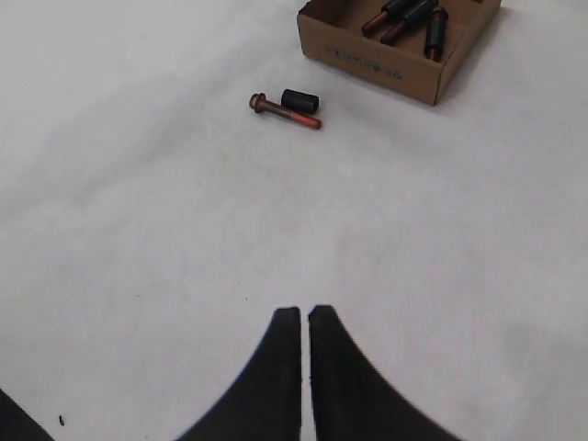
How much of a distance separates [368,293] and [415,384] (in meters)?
0.072

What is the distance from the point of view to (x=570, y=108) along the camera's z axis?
0.406m

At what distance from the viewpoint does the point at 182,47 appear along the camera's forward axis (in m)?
0.512

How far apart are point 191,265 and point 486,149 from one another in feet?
0.907

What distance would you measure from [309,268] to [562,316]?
189 mm

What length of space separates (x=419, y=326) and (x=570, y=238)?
13.8cm

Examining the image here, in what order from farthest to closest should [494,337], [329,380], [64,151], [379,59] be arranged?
[64,151], [379,59], [494,337], [329,380]

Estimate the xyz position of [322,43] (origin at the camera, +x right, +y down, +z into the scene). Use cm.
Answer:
(2.1, -15.3, 44.3)

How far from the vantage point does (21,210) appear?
44.2cm

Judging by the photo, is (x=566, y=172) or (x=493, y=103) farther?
(x=493, y=103)

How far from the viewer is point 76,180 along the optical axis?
1.474 ft

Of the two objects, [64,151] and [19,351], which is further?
[64,151]

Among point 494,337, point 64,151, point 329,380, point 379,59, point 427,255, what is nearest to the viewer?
point 329,380

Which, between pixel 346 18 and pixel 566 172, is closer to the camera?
pixel 566 172

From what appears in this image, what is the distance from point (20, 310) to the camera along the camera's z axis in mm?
393

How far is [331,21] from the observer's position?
48.9 centimetres

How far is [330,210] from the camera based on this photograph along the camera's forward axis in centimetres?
39.4

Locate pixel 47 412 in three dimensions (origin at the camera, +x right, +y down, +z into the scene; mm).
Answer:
(-195, 163, 350)

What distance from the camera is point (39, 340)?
0.378m

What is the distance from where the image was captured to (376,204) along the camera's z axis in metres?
0.391

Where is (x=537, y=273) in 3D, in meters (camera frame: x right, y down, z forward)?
(0.180, 0.055, 0.345)

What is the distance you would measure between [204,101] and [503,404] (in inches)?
14.81

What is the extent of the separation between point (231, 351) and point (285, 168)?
0.167 meters
